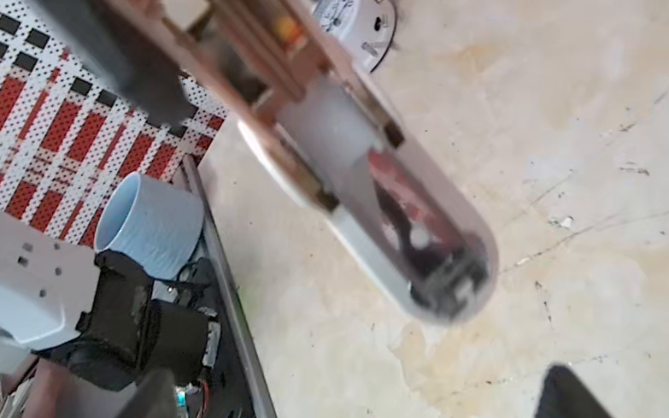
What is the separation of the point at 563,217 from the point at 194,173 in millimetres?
554

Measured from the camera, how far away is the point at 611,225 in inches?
11.81

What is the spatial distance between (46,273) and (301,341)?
0.20 meters

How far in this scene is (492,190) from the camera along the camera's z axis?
36.8 cm

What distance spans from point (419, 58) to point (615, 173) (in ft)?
0.67

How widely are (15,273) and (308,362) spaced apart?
0.714 feet

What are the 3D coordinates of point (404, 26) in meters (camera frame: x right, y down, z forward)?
(0.064, -0.154, 0.493)

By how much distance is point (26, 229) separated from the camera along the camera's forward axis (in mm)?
432

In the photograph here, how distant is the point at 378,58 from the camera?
50.3 centimetres

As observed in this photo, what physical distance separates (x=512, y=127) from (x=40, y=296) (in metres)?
0.35

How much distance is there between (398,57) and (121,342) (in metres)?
0.32

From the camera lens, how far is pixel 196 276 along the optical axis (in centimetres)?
64.4

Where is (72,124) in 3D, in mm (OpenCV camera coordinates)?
(-339, -107, 750)

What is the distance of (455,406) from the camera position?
0.35 meters

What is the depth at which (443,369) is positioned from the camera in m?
0.36

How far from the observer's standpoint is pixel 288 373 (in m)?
0.48

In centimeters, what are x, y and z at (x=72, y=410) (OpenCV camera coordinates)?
(-32.1, 22.1, 78.1)

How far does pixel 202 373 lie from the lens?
565 millimetres
